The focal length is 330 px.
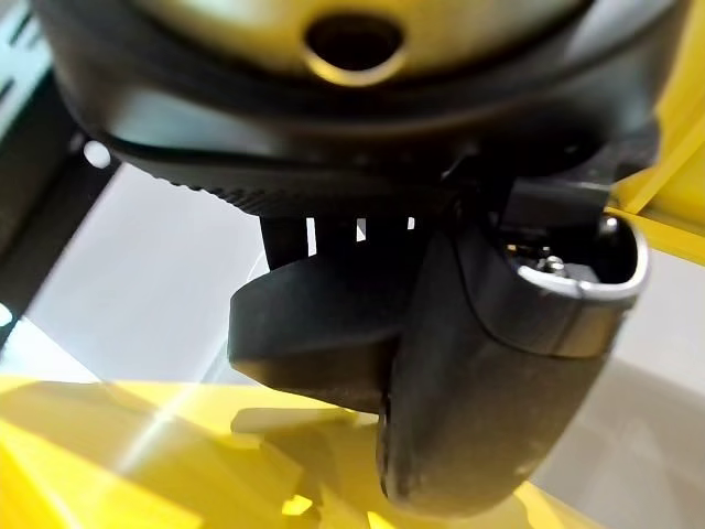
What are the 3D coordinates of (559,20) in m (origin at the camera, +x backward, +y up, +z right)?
(-0.046, 0.036, 0.026)

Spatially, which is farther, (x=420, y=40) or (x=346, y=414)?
(x=346, y=414)

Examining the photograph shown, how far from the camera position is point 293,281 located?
0.094 meters

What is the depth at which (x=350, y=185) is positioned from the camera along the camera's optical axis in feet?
0.206

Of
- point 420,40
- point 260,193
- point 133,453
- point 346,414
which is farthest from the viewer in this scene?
point 346,414

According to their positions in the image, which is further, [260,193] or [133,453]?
[133,453]

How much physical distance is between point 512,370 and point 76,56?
8.6 cm

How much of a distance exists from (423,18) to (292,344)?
7.4 centimetres

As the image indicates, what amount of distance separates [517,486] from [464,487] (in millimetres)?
14

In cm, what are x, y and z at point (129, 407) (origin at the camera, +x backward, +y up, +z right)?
(-11.3, -4.4, -8.1)

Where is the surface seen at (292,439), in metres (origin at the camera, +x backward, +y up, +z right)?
(-0.116, -0.056, -0.026)

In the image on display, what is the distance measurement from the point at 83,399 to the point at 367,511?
0.101m

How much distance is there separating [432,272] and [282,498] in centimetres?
8.4

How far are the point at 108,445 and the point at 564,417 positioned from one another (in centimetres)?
12.0

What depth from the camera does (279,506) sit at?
0.098m

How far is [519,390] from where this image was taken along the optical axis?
0.206 feet

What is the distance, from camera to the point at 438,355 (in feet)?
0.229

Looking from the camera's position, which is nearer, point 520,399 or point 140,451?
point 520,399

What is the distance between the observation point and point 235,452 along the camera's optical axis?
4.18 inches

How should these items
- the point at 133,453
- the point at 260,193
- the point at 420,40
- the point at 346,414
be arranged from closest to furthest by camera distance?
the point at 420,40
the point at 260,193
the point at 133,453
the point at 346,414

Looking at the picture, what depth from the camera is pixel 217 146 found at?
58 mm

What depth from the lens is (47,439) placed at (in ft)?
0.296

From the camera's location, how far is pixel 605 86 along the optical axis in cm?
4.8
